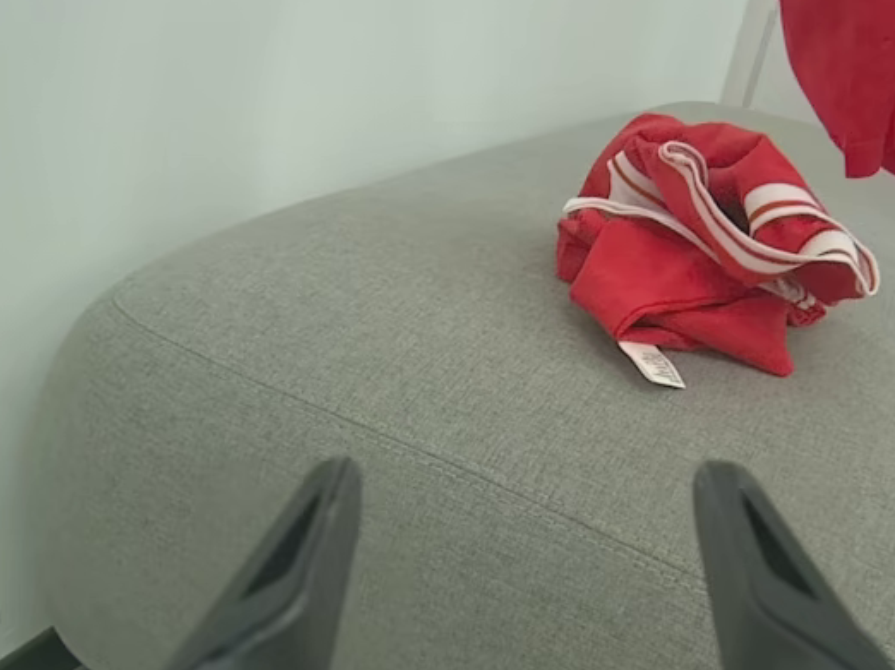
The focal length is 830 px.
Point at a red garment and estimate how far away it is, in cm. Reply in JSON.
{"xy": [708, 259], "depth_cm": 42.8}
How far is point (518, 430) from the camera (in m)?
0.373
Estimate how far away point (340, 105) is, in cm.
63.8
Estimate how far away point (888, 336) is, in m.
0.496
